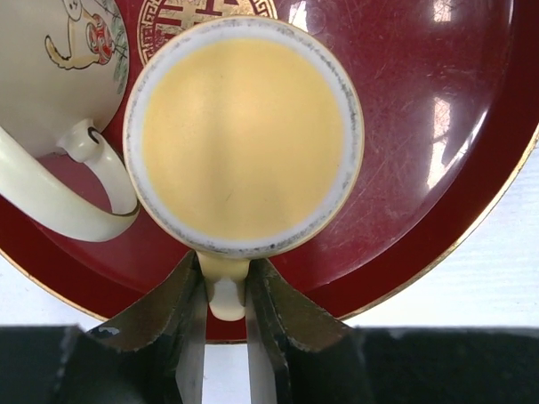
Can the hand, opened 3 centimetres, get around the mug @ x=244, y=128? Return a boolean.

False

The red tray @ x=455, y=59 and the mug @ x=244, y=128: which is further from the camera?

The red tray.

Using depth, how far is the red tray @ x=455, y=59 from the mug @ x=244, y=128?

~14.0 centimetres.

